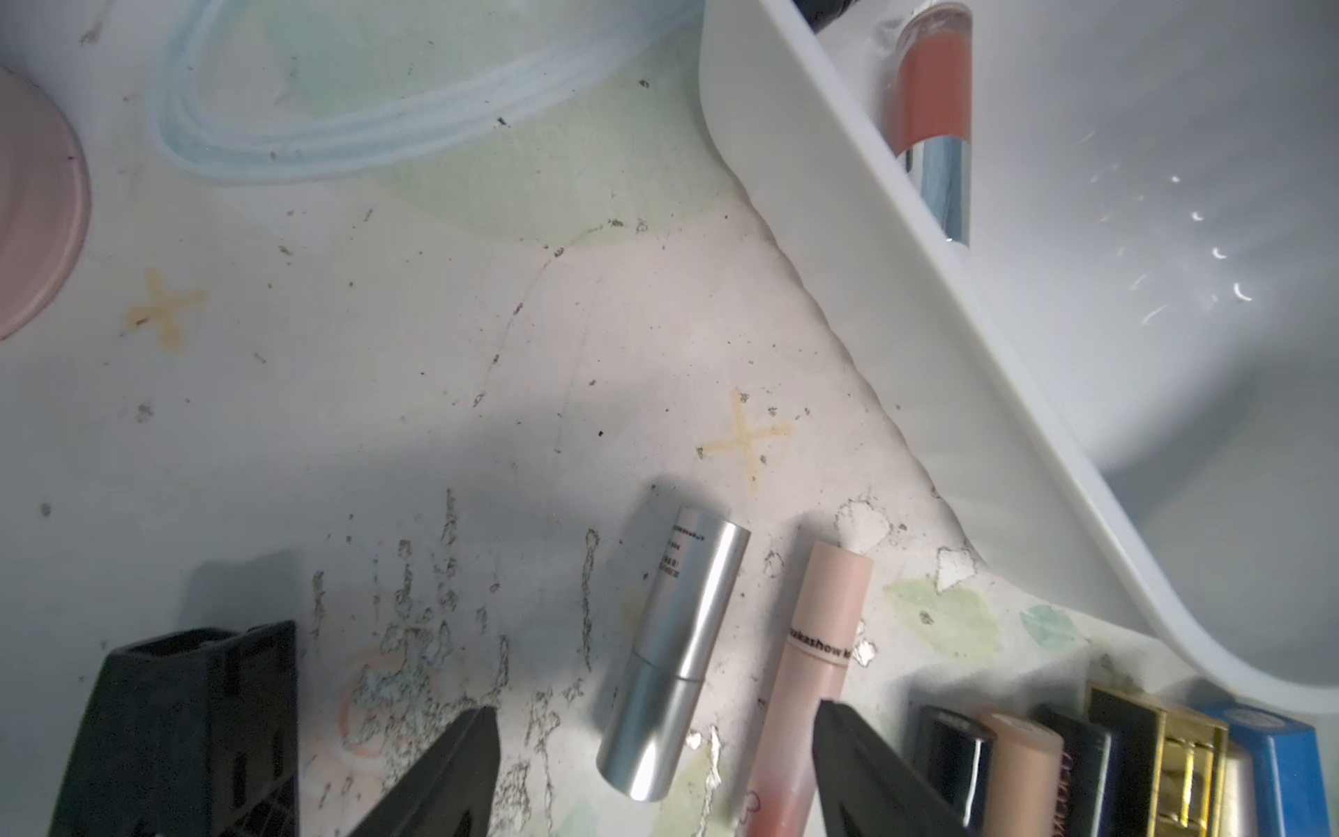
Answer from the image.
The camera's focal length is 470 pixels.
**Does the silver lipstick at column 704, row 553 surpass 5 cm in width? Answer yes or no.**
No.

**what's the real distance the silver lipstick at column 704, row 553 to the pale pink gloss tube at column 816, row 655
No need to be exact.**
Approx. 5 cm.

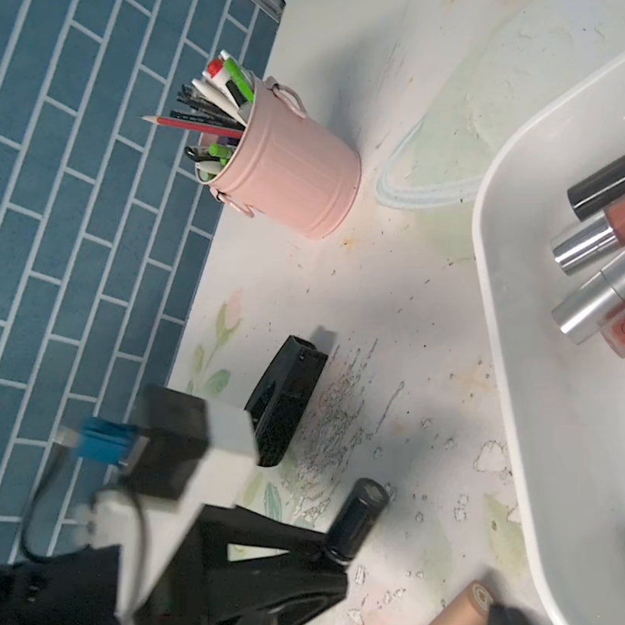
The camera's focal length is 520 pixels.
**Does the pink pen cup at column 291, row 176 surpass 5 cm in width? Answer yes or no.**
Yes.

**what's the real distance the pink pen cup at column 291, row 176 to the beige lipstick tube at column 460, row 623
No need to be exact.**
Approx. 33 cm.

